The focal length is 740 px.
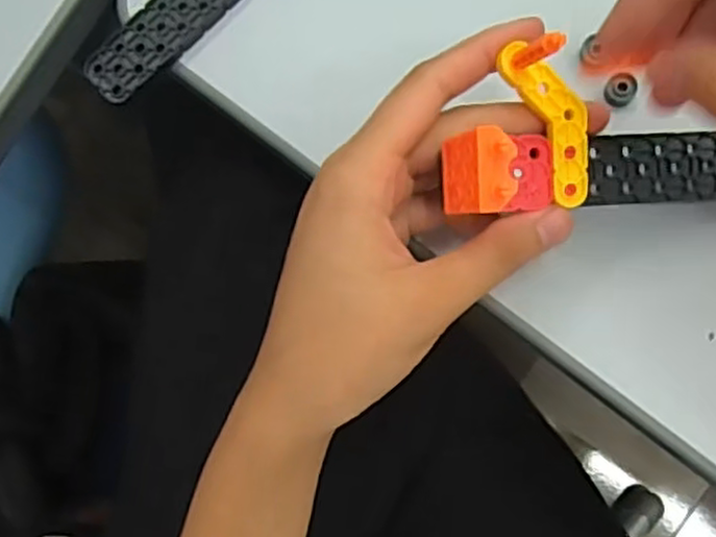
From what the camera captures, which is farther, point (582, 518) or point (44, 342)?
point (44, 342)

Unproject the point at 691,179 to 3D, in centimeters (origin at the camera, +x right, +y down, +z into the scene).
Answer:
(12.3, -3.2, 27.3)

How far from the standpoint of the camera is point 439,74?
0.25m

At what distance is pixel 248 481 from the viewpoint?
0.26m

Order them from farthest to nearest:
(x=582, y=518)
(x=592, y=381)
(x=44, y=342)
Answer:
(x=44, y=342), (x=582, y=518), (x=592, y=381)

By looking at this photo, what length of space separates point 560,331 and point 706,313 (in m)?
0.06

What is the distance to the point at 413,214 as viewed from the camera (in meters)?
0.29

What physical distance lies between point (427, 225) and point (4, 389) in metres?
0.43

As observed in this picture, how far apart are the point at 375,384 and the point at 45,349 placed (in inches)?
17.72

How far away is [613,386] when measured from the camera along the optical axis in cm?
29.2

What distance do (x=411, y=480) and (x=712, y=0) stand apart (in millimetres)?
301

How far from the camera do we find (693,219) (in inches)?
11.40

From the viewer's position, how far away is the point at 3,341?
1.909ft

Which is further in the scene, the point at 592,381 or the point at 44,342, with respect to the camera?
the point at 44,342

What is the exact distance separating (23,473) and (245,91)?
400 millimetres

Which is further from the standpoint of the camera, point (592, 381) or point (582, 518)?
point (582, 518)

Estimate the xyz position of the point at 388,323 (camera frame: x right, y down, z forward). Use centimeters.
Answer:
(1.0, 1.9, 24.2)

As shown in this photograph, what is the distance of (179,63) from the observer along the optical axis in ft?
1.06

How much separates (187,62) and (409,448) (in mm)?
244

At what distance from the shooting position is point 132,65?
12.71 inches

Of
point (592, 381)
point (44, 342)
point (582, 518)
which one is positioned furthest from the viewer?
point (44, 342)

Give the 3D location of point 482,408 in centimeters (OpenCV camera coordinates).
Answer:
(7.3, 8.3, 43.0)

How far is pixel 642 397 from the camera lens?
0.29 m
